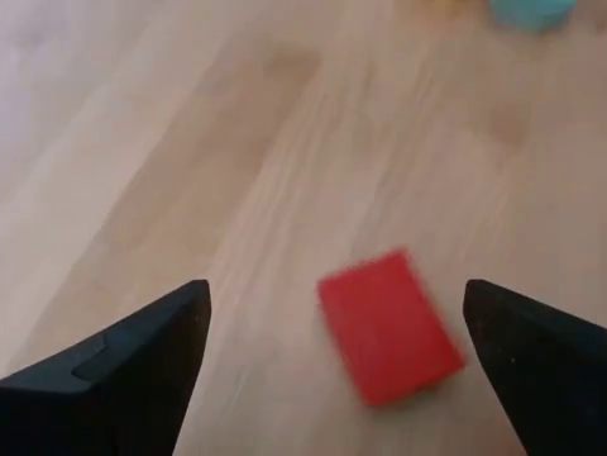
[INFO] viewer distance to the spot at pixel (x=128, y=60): 200 mm
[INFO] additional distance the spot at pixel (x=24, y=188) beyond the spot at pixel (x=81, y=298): 23 mm
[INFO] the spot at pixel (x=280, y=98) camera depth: 184 mm
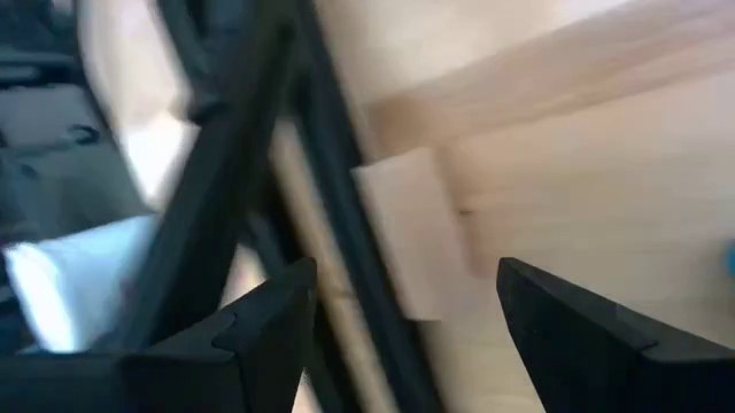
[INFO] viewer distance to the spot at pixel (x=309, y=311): 95 mm
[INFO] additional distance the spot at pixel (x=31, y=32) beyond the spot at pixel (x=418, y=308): 125 mm
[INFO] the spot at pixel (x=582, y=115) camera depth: 124 mm
